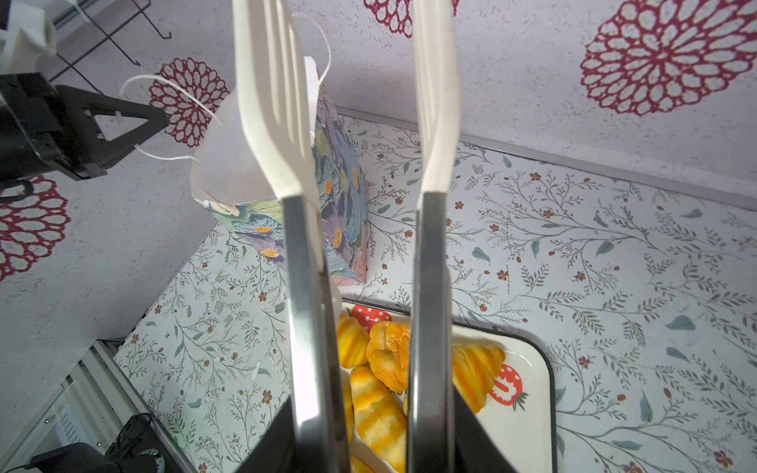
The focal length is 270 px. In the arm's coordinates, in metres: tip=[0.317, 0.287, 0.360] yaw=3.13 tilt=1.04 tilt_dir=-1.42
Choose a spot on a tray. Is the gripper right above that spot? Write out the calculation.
Tray: at (516, 418)
Where the gripper would land: (373, 381)
Gap right in the image ≈ 0.098 m
Gap up in the image ≈ -0.025 m
Image right, in the arm's axes = (cos(yaw), sin(yaw)) = (cos(3.13), sin(3.13)) = (-1.000, 0.012)
Image up, in the arm's axes = (-sin(yaw), cos(yaw)) = (-0.012, -1.000)
Move = gap right · image right + gap up · image up = 0.098 · (-1.000, 0.012) + (-0.025) · (-0.012, -1.000) = (-0.098, 0.026) m
New position = tip + move = (0.317, 0.287) + (-0.098, 0.026) = (0.219, 0.313) m
Length of the move = √((-0.098)² + 0.026²) = 0.101 m
Lined up (within 0.02 m)? 0.101 ≥ 0.02, so no
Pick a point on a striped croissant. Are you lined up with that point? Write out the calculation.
Striped croissant: at (477, 360)
Where the gripper would land: (373, 381)
Gap right in the image ≈ 0.060 m
Gap up in the image ≈ 0.037 m
Image right, in the arm's axes = (cos(yaw), sin(yaw)) = (cos(3.13), sin(3.13)) = (-1.000, 0.012)
Image up, in the arm's axes = (-sin(yaw), cos(yaw)) = (-0.012, -1.000)
Move = gap right · image right + gap up · image up = 0.060 · (-1.000, 0.012) + 0.037 · (-0.012, -1.000) = (-0.060, -0.036) m
New position = tip + move = (0.317, 0.287) + (-0.060, -0.036) = (0.257, 0.251) m
Length of the move = √((-0.060)² + (-0.036)²) = 0.070 m
Lined up (within 0.02 m)? 0.070 ≥ 0.02, so no
